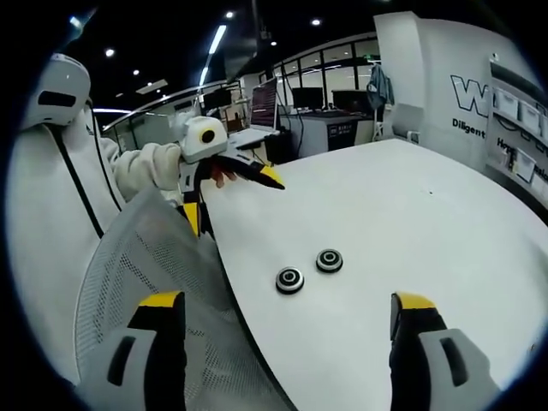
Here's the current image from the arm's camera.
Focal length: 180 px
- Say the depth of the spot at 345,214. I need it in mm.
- 402 mm.
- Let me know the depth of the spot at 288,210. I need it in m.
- Its depth is about 0.443 m.
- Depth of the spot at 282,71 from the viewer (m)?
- The spot at 282,71 sits about 3.399 m away.
